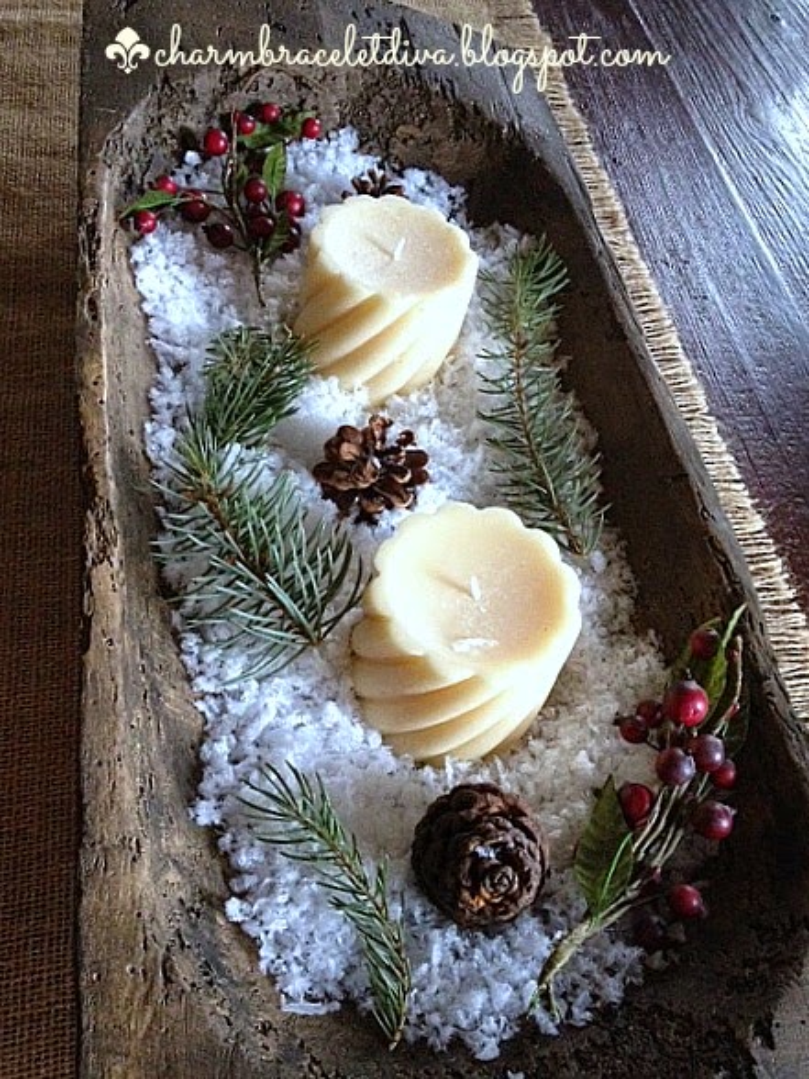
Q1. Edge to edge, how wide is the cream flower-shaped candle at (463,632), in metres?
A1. 0.073 m

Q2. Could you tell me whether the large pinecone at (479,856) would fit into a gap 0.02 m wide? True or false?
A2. False

